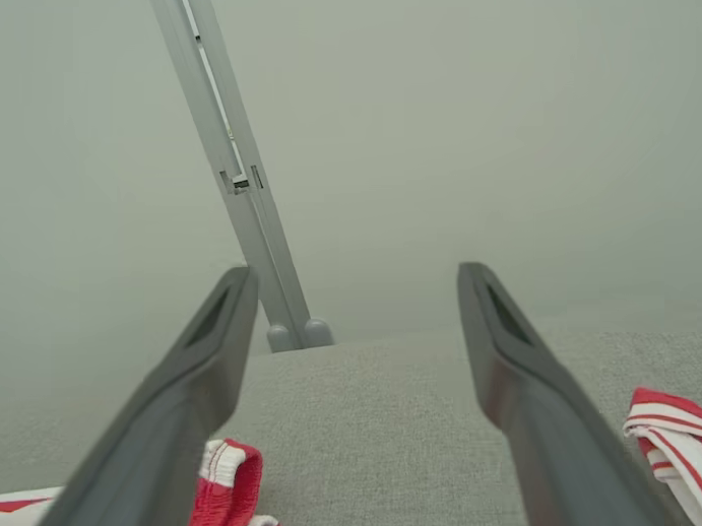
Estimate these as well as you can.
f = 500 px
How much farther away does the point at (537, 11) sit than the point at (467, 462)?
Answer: roughly 0.271 metres
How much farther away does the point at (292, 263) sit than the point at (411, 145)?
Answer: roughly 0.106 metres
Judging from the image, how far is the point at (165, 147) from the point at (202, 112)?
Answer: roughly 0.084 metres
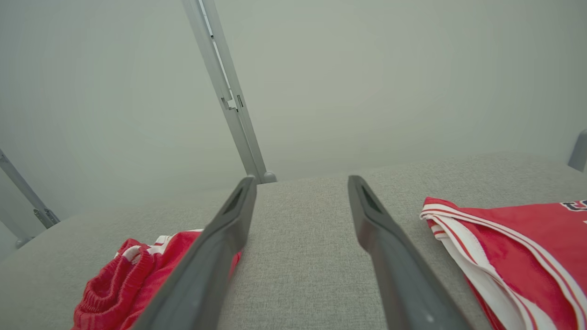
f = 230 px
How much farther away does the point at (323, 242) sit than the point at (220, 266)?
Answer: roughly 0.208 metres
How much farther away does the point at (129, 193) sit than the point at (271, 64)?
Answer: roughly 0.272 metres
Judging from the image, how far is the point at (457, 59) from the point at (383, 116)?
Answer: roughly 0.218 metres
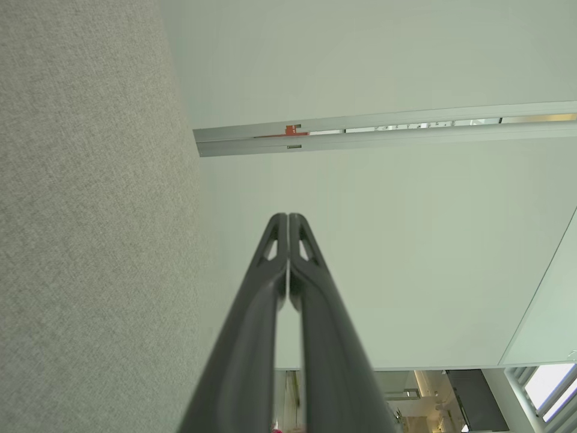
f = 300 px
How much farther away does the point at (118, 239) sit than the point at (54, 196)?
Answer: roughly 0.053 metres
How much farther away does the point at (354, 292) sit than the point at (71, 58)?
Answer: roughly 0.789 metres
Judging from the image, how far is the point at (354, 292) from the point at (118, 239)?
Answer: roughly 0.855 metres
